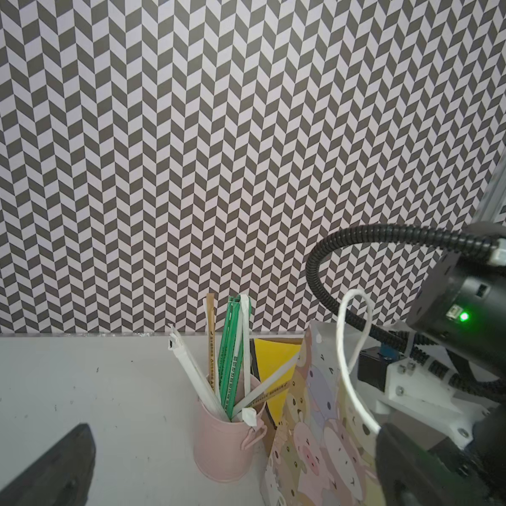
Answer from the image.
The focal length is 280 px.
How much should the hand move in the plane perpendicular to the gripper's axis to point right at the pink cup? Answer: Left: 0 centimetres, down: 26 centimetres
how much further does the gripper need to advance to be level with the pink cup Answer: About 18 centimetres
